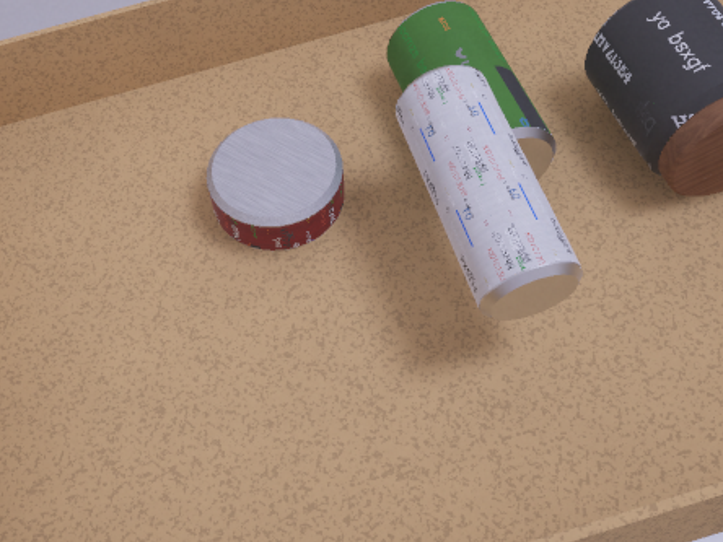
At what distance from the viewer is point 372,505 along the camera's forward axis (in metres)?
0.492

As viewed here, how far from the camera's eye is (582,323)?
1.789 feet

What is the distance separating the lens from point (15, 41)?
58.0 centimetres

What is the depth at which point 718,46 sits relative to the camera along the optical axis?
0.537 meters

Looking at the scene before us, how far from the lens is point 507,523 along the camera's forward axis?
19.19 inches

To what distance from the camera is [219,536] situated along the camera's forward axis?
0.485 m

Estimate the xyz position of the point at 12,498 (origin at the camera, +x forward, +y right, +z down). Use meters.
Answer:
(0.495, -0.189, 0.124)

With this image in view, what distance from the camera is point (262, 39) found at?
65.3cm

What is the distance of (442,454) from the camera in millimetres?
506

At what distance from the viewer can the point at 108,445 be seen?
0.511m

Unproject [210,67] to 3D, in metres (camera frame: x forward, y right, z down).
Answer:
(0.658, -0.109, -0.148)

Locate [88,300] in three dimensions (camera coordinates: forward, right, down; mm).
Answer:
(559, -168, 18)
